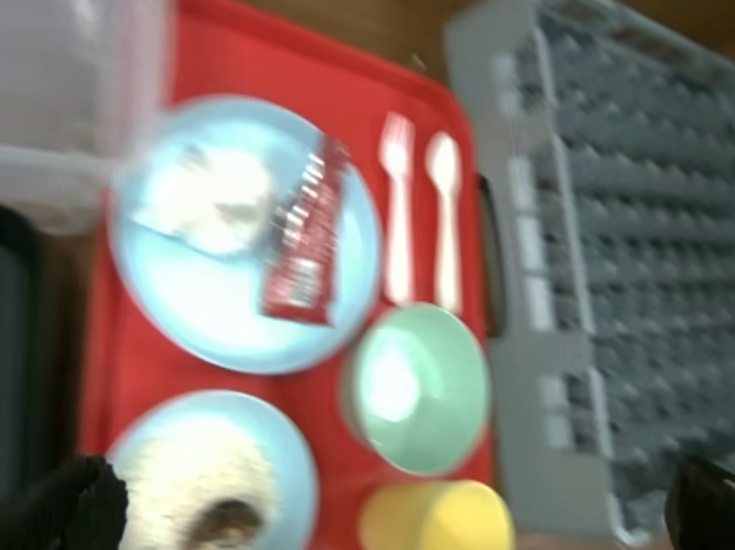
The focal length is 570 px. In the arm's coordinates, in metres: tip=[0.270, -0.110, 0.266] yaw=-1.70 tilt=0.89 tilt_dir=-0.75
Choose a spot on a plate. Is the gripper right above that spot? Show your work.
Plate: pixel (193, 289)
Where the gripper would land: (100, 430)
Error right in the image ~ 0.043 m
Error up in the image ~ 0.085 m
Image right, in the arm's axes = (cos(yaw), sin(yaw)) = (cos(-1.70), sin(-1.70)) = (-0.129, -0.992)
Image up, in the arm's axes = (-sin(yaw), cos(yaw)) = (0.992, -0.129)
Move = error right * image right + error up * image up = 0.043 * (-0.129, -0.992) + 0.085 * (0.992, -0.129) = (0.079, -0.054) m
New position = tip + move = (0.270, -0.110) + (0.079, -0.054) = (0.349, -0.164) m
Distance to move = sqrt(0.079**2 + (-0.054)**2) = 0.096 m
Lined up (within 0.02 m)? 0.096 >= 0.02, so no
